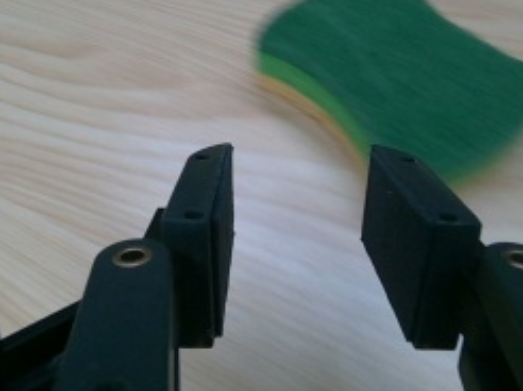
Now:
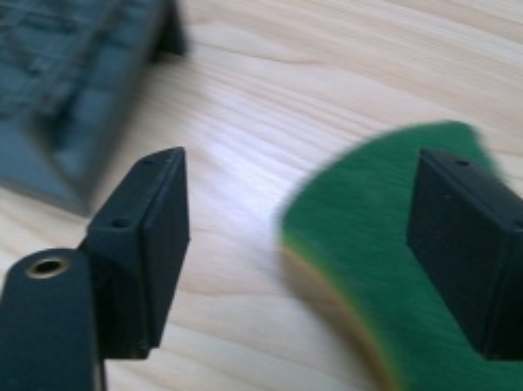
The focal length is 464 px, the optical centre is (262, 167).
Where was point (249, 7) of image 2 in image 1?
out of view
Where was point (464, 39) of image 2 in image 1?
out of view
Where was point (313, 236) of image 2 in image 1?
[284, 46]
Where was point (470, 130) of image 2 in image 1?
out of view
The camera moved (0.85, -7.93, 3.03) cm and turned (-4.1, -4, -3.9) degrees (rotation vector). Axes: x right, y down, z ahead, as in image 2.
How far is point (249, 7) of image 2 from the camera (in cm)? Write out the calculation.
In image 1: out of view, so can't triangulate
Estimated depth ≈ 24.2 cm
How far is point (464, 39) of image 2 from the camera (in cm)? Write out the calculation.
In image 1: out of view, so can't triangulate
Estimated depth ≈ 22.0 cm
